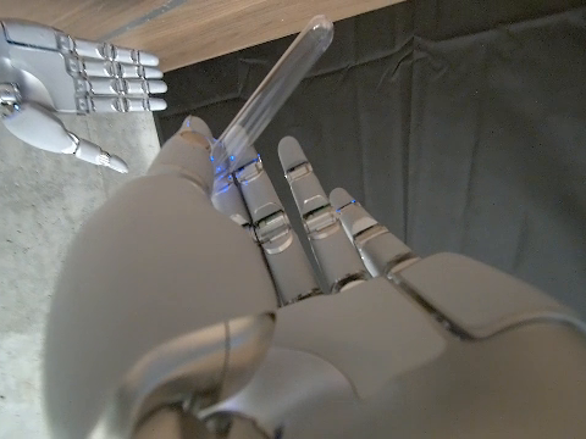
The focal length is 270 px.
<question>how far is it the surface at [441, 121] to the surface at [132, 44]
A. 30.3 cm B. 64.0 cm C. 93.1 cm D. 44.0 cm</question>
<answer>B</answer>
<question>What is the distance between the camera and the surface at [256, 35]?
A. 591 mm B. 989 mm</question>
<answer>A</answer>
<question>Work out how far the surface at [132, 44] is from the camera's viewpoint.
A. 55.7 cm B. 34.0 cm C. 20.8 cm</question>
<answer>A</answer>
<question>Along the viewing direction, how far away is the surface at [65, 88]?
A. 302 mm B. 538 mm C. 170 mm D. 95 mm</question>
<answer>A</answer>
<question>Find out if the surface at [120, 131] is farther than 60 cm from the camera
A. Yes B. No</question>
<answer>A</answer>
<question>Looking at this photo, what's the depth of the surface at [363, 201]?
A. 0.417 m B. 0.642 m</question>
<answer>B</answer>
